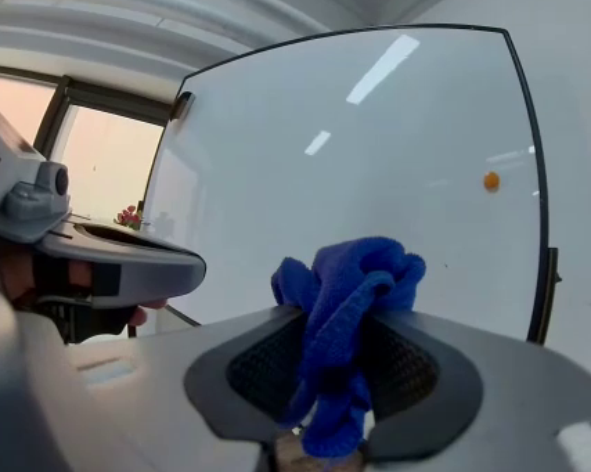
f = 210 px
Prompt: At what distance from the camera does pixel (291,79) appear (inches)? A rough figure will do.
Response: 19 inches, roughly.

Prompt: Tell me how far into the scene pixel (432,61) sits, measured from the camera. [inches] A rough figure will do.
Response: Roughly 12 inches from the viewpoint.

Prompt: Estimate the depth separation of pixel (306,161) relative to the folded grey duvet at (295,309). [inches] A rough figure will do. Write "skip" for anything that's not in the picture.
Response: skip

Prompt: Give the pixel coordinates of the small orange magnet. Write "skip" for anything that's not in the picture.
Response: (490,180)

